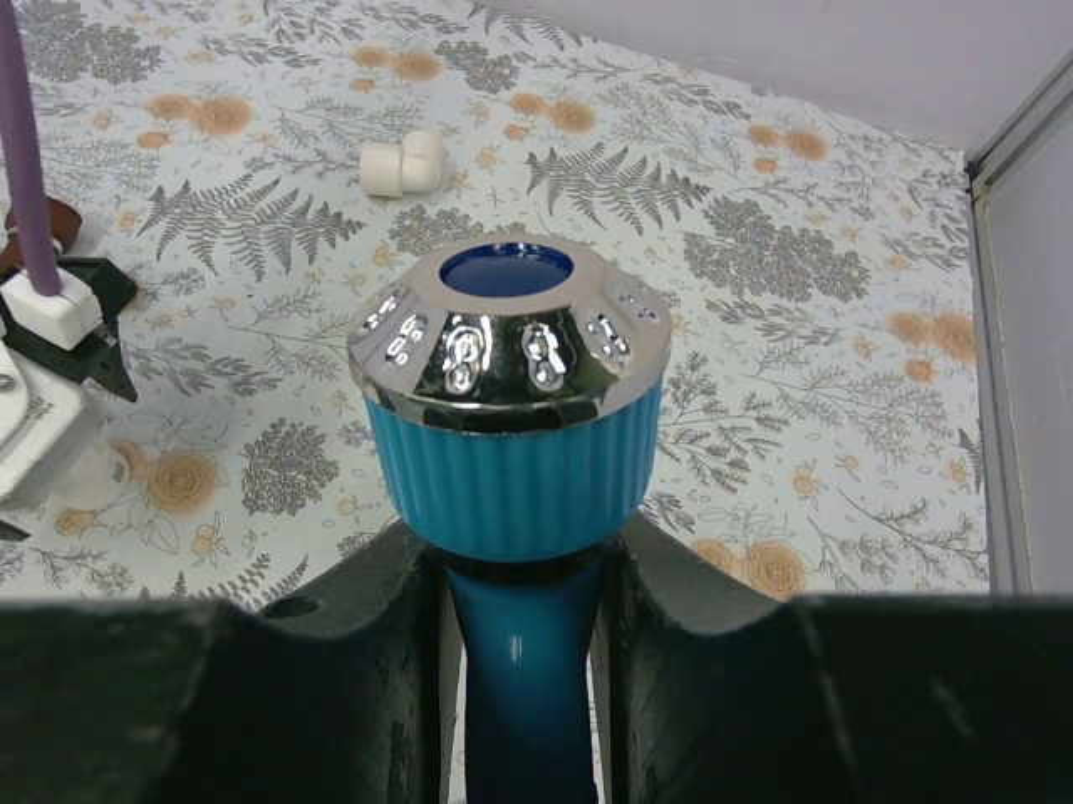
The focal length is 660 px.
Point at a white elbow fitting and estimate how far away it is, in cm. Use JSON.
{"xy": [411, 166], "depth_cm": 47.9}
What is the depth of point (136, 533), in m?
0.365
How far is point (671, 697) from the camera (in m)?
0.057
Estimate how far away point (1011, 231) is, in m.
0.570
